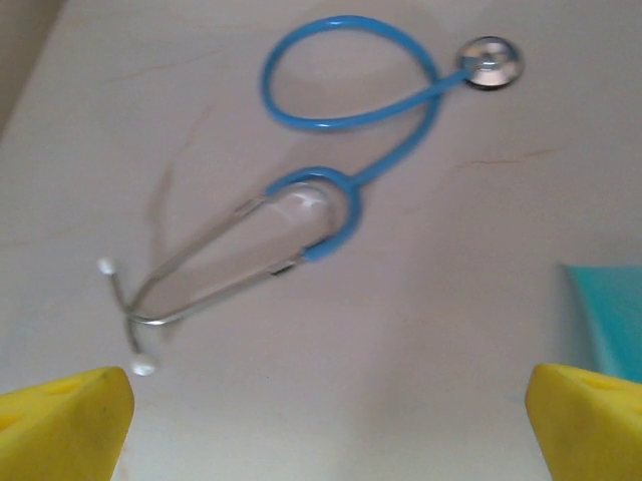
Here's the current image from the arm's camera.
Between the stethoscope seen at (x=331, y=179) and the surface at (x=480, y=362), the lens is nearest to the surface at (x=480, y=362).
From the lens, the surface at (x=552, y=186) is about 25.6 cm away.
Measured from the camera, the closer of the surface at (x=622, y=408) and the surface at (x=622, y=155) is the surface at (x=622, y=408).
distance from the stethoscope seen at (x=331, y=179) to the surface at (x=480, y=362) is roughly 15.1 cm
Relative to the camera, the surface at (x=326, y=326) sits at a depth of 24.5 cm.
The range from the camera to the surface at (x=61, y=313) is 28.1 cm.
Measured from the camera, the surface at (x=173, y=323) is 26.3 cm away.
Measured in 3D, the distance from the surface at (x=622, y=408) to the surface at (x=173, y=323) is 24.8 cm.
